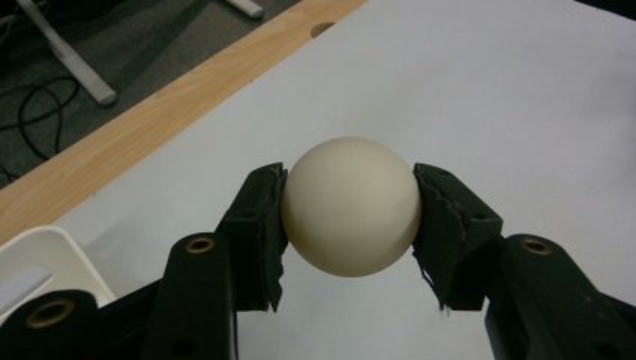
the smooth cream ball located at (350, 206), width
3.9 cm.

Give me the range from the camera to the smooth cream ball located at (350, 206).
8.2 cm.

